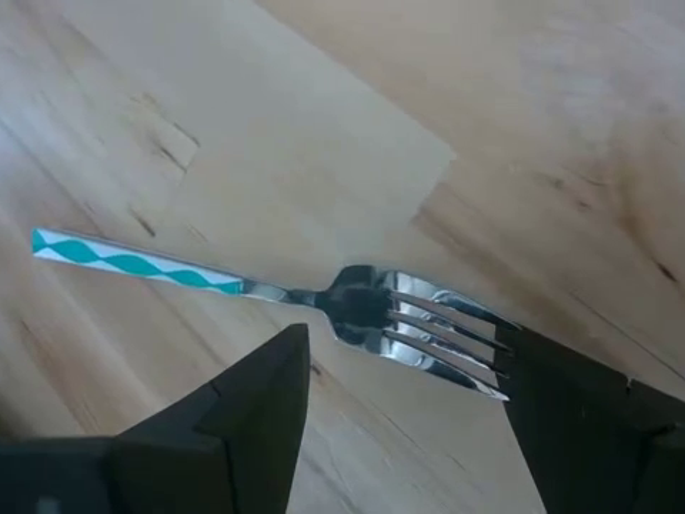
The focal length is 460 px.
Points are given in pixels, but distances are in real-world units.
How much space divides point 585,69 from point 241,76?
9.2 cm

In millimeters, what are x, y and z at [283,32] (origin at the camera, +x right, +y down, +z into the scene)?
(-16, -62, 128)

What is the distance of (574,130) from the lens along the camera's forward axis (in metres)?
0.10

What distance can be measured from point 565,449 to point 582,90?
0.07 metres

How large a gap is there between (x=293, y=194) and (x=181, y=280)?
0.05 meters

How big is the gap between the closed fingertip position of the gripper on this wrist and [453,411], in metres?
0.03

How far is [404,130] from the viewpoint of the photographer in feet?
0.38

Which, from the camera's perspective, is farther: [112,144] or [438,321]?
[112,144]

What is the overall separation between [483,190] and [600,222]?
0.03 meters

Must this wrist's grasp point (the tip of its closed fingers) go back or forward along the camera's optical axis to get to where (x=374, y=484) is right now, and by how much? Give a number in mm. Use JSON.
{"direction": "forward", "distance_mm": 20}

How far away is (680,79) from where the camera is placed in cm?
8.7

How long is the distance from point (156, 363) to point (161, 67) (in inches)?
3.96

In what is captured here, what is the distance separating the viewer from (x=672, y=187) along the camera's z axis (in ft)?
0.29

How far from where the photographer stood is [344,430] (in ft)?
0.43

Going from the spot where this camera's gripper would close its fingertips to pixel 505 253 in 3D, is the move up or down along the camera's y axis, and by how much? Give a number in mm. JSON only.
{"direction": "up", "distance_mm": 20}

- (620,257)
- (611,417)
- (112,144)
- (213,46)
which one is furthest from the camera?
(112,144)

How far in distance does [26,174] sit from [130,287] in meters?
0.07

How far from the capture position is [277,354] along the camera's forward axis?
8.7 centimetres

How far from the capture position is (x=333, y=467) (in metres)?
0.14

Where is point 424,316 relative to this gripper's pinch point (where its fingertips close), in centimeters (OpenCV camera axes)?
(0.6, -0.4, 0.7)

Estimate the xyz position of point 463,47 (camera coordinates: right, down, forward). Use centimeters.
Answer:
(2.8, -4.8, 10.6)

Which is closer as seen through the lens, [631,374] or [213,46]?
[631,374]

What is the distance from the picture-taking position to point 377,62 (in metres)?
0.12

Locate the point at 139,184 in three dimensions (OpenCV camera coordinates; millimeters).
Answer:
(-70, -25, 162)

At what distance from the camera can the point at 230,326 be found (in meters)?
0.15

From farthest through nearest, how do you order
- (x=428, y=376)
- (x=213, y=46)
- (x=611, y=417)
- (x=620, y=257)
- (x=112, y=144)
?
(x=112, y=144)
(x=213, y=46)
(x=428, y=376)
(x=620, y=257)
(x=611, y=417)

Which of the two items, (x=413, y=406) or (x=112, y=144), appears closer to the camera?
(x=413, y=406)
